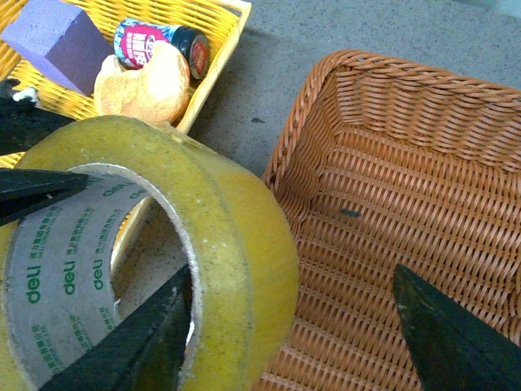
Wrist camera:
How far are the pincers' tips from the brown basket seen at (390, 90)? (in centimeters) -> 22.3cm
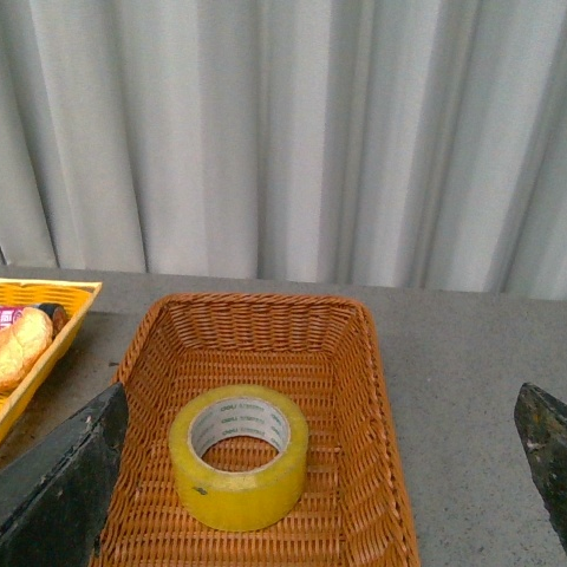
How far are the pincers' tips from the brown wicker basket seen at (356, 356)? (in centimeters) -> 38.7cm
